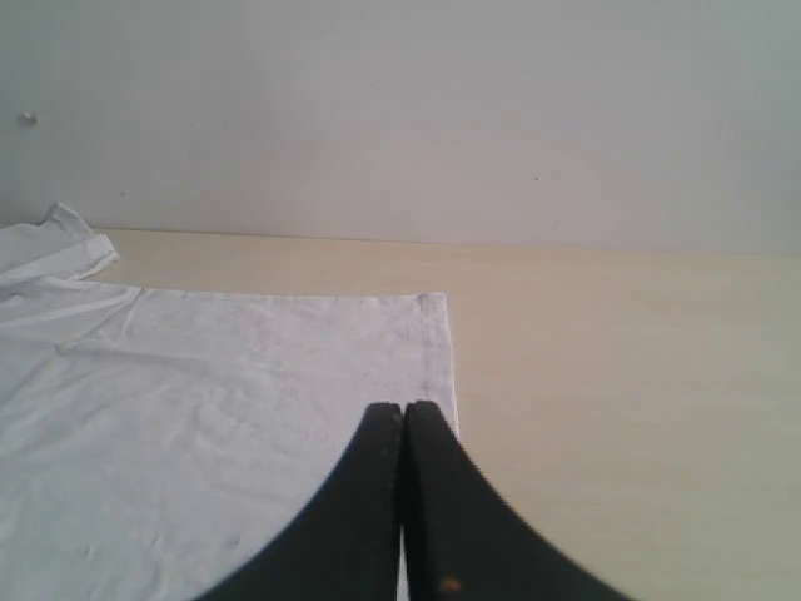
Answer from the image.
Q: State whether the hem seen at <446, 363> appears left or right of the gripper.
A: right
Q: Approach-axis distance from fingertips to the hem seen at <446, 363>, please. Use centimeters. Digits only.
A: 33.3
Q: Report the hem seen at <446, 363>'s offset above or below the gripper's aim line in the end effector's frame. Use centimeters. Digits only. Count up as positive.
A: -16.3
